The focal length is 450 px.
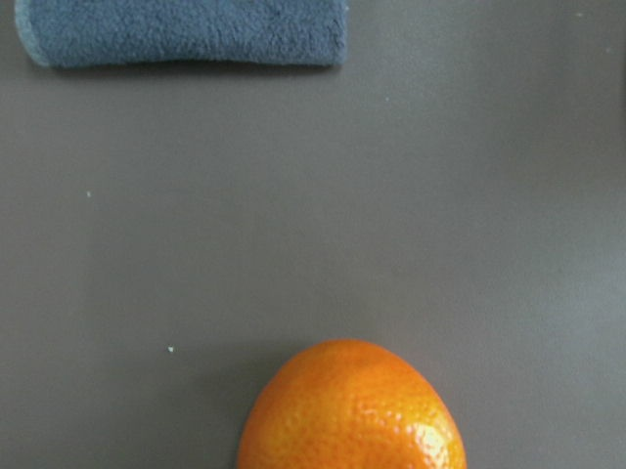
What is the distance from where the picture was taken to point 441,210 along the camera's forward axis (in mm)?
180

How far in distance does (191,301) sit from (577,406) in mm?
156

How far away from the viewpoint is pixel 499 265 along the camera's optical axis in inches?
7.05

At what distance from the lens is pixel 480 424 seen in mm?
175

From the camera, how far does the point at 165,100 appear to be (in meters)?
0.181

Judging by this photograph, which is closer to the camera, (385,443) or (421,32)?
(385,443)

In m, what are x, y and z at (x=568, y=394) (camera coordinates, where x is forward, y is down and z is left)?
(0.176, 0.063, -0.099)

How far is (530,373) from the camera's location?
0.579ft

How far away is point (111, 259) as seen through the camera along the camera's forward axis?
0.177m

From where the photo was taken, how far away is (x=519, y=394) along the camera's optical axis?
17.6 centimetres

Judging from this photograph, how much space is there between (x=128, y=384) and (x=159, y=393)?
0.49 inches

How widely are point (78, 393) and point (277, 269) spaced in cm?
9.0

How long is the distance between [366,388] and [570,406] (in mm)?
101

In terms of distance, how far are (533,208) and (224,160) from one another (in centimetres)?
12.5

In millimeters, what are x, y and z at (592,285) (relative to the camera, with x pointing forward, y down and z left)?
(179, 21, -110)

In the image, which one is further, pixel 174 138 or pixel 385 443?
pixel 174 138

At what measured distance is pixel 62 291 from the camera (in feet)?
0.576

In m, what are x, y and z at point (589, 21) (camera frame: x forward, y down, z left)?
(0.186, -0.088, -0.114)

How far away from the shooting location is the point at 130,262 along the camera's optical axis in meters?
0.177

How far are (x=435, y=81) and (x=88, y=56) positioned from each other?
5.32 inches
